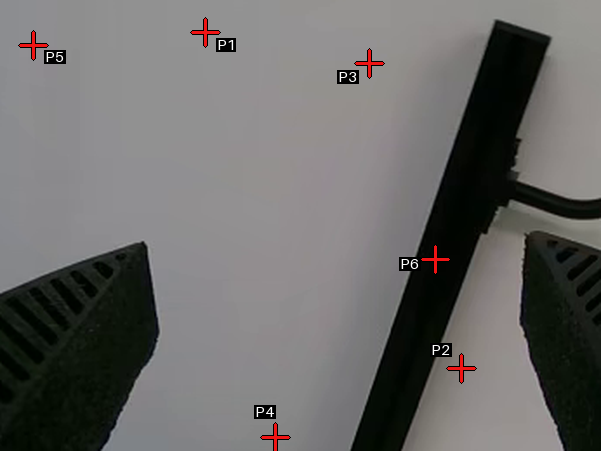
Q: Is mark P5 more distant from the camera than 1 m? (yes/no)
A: No.
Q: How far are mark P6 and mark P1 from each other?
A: ~0.251 m.
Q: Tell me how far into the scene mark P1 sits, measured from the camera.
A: ~0.542 m.
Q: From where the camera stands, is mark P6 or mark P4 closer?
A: Mark P6.
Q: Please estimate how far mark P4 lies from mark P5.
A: ~0.397 m.
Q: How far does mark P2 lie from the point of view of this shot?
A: ~0.558 m.
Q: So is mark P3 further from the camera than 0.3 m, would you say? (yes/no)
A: Yes.
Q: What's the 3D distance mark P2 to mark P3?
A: ~0.261 m.
